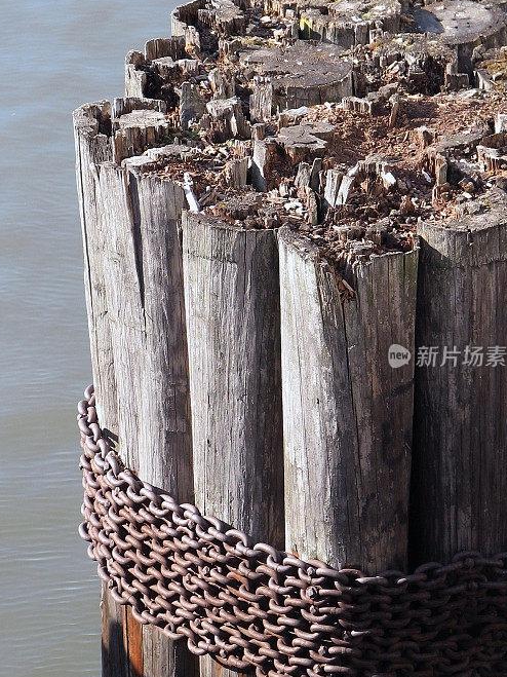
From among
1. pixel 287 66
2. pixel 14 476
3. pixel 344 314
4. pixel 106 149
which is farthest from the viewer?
pixel 14 476

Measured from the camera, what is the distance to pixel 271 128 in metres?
8.73

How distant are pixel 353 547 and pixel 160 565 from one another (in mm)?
745

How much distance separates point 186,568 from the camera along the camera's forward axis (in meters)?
7.55

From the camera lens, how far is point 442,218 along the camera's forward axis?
7384 millimetres

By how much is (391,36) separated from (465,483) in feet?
11.0

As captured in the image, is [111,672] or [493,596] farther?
[111,672]

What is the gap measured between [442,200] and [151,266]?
35.0 inches

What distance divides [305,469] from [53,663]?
595 centimetres

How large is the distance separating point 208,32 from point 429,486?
361cm

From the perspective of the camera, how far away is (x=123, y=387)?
8086 millimetres

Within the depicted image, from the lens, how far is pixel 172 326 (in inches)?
299

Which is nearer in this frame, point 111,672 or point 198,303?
point 198,303

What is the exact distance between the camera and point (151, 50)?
32.9ft

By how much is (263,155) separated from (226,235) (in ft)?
3.69

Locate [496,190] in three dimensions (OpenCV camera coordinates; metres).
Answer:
(0.71, -0.43, 7.55)

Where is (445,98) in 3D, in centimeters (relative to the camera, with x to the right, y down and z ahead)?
(70, -88, 938)

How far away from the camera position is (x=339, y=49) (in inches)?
401

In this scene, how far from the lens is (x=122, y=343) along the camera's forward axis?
7.95 metres

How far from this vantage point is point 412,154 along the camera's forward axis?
8.38 m

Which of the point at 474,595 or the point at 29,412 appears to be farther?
the point at 29,412

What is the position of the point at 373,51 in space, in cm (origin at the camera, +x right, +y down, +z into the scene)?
(47, -113, 1012)

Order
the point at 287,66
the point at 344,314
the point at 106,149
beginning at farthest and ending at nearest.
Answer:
the point at 287,66 > the point at 106,149 > the point at 344,314
